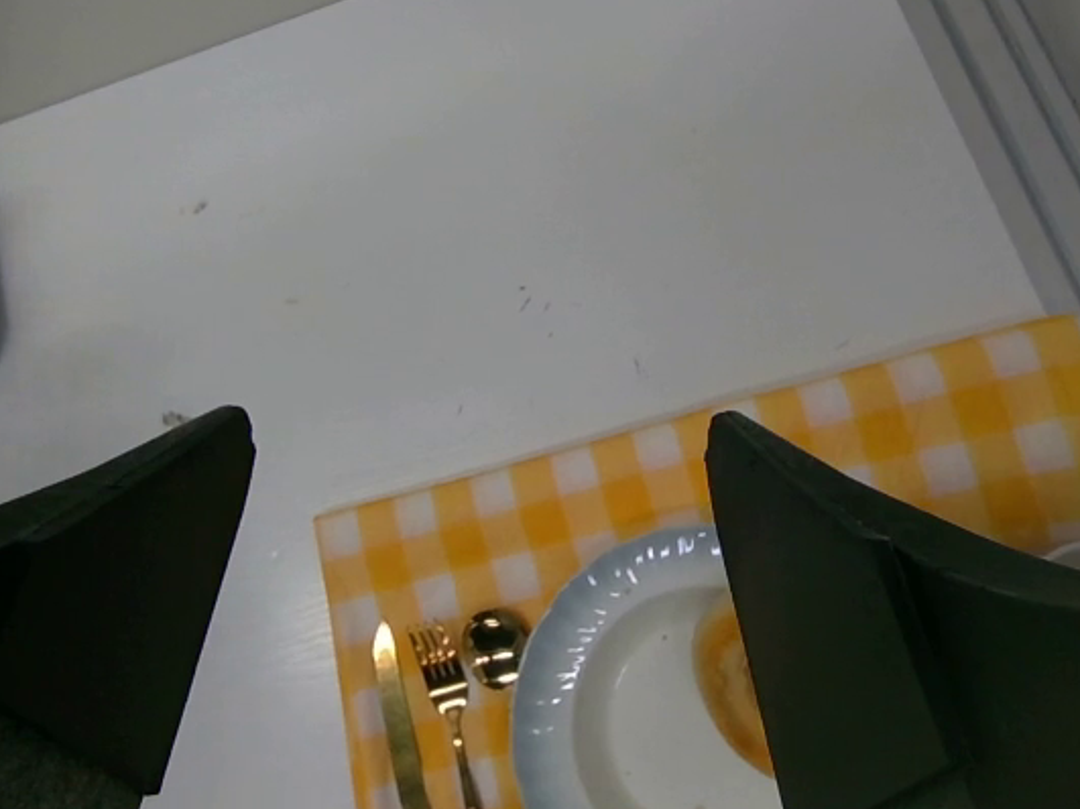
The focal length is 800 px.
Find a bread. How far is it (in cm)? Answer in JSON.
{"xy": [725, 681], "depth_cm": 39.2}
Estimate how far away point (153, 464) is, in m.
0.114
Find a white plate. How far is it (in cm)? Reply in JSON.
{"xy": [617, 738], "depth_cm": 42.9}
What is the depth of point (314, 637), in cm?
49.3
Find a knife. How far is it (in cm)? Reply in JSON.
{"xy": [403, 753], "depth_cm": 45.7}
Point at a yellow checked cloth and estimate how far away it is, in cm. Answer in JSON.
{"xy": [1001, 431], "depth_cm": 42.6}
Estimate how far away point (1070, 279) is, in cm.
46.9
